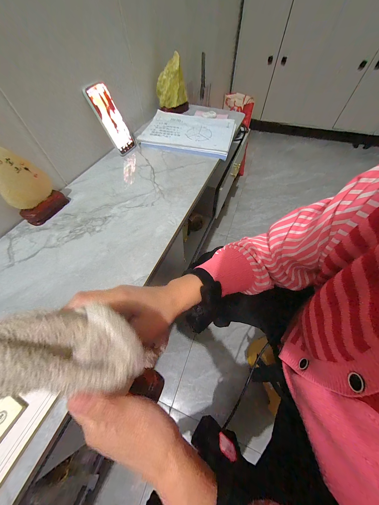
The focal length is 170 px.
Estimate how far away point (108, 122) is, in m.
0.489
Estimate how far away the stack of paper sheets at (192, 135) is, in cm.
59.7
